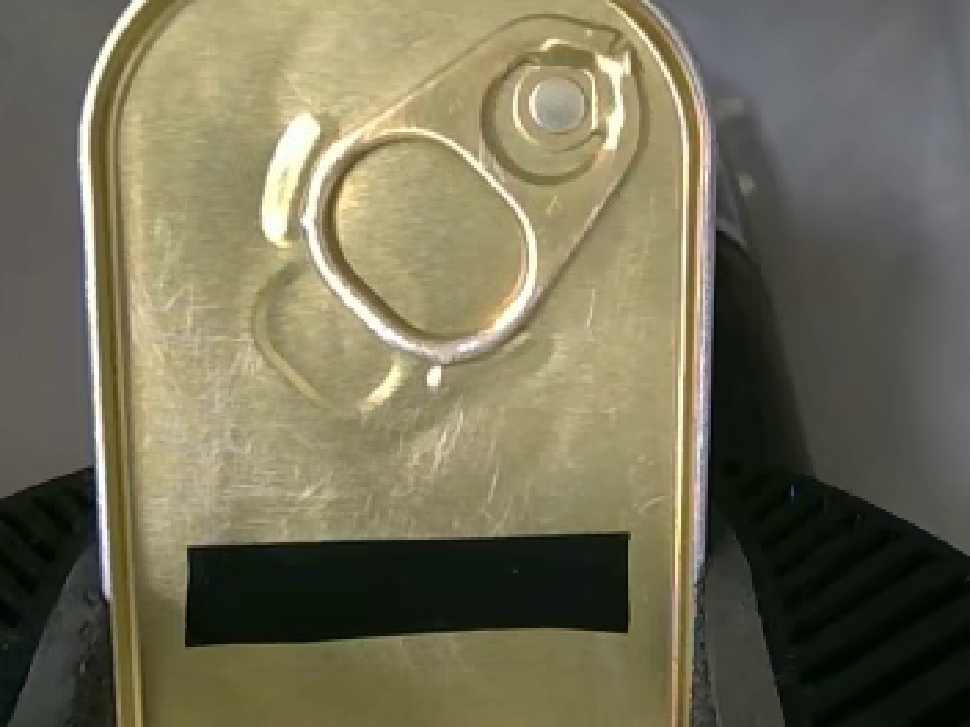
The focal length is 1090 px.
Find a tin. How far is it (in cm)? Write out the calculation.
Location: (395, 174)
Opposite edges: (100, 469), (704, 469)
Size in the image = 704 - 100 = 604 px
Real size ≈ 5.3 cm
Depth = focal length × real size / size in the image = 1090 × 5.3 / 604 = 9.6 cm
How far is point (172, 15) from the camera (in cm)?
9.0
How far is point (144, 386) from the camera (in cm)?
9.3
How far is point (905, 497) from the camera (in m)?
0.26
